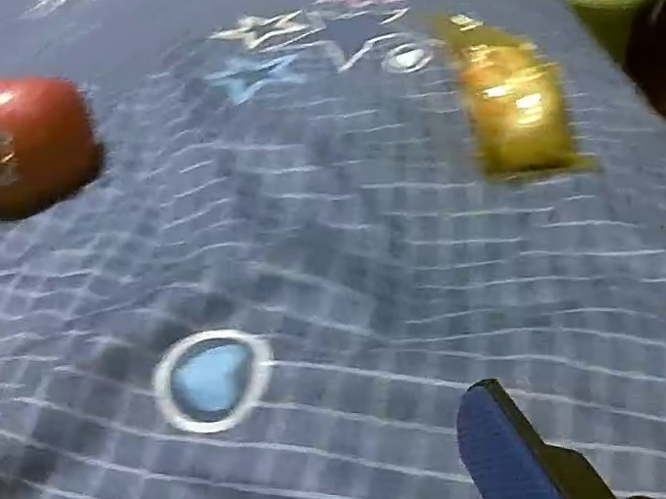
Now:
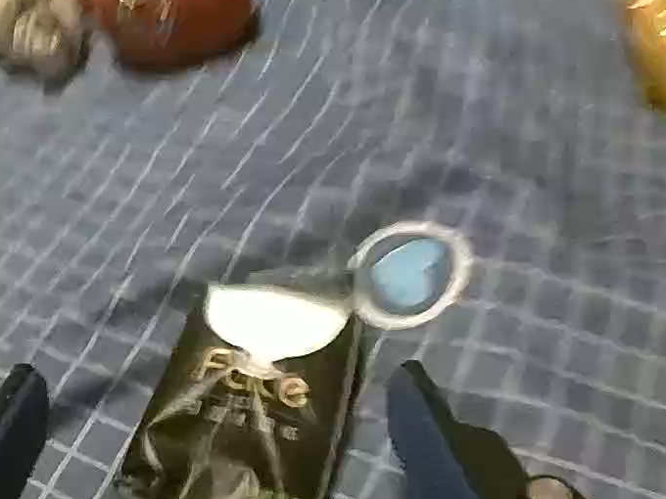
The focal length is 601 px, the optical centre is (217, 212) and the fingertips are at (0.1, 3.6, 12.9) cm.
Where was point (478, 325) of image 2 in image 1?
[277, 426]
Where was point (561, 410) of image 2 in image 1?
out of view
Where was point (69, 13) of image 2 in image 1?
out of view
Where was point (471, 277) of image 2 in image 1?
[271, 379]
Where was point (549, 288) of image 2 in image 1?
[352, 381]
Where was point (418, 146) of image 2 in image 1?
[228, 258]
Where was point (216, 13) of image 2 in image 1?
[57, 154]
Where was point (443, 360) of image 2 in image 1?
[243, 463]
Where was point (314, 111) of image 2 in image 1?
[144, 234]
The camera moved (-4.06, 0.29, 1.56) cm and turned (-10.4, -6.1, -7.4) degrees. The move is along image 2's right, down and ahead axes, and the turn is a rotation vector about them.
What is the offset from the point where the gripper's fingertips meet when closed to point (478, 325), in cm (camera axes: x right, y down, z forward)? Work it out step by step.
In image 1: (277, 426)
Lens distortion: too large to triangulate
Depth ≈ 14.6 cm
Right of the camera ≈ 6.9 cm
Down from the camera ≈ 3.0 cm
Offset = (right, down, depth) - fingertips = (6.9, 3.0, 14.6) - (0.1, 3.6, 12.9) = (6.8, -0.6, 1.7) cm
Would the fingertips close on that exact spot? no
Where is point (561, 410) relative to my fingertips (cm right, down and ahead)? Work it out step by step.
In image 1: out of view, so can't triangulate
Depth ≈ 12.5 cm
Right of the camera ≈ 8.5 cm
Down from the camera ≈ 4.9 cm
Offset = (right, down, depth) - fingertips = (8.5, 4.9, 12.5) - (0.1, 3.6, 12.9) = (8.4, 1.3, -0.4) cm
Would the fingertips close on that exact spot? no
